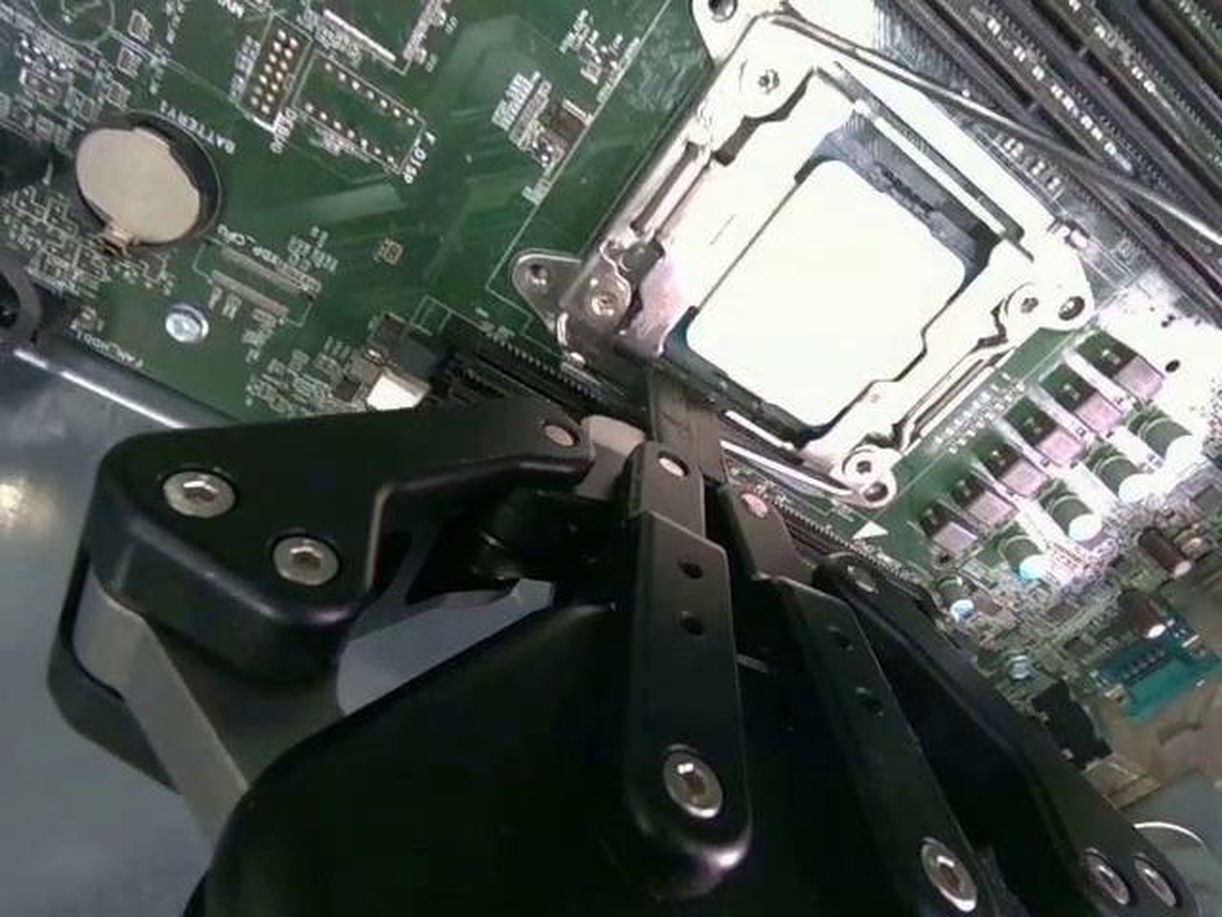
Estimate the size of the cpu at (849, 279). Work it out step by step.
Physical span ≈ 4.4 cm
Edge pixels: (758, 394), (906, 209)
Span in the image = √((906 − 758)² + (394 − 209)²) = 237 px
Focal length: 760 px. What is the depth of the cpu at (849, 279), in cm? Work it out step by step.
Depth = focal length × physical span ÷ span in the image = 760 × 4.4 ÷ 237 = 14.1 cm
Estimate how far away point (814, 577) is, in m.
0.118
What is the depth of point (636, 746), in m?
0.064
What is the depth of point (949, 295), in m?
0.147
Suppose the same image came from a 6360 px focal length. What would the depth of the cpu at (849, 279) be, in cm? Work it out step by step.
Depth = focal length × physical span ÷ span in the image = 6360 × 4.4 ÷ 237 = 118.1 cm
